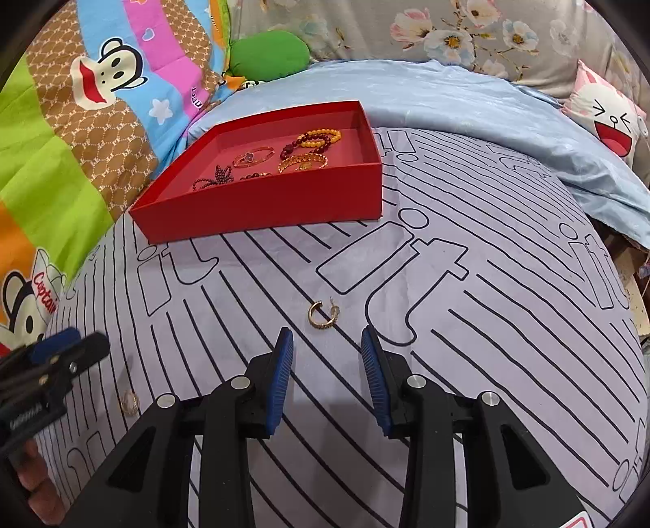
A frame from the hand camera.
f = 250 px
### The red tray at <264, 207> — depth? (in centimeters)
19.0 cm

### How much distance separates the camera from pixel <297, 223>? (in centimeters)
20.4 cm

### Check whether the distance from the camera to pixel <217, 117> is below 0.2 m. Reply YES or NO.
NO

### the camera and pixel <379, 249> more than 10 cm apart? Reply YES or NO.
YES

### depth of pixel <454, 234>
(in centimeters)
17.8 cm

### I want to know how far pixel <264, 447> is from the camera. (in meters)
0.105 m

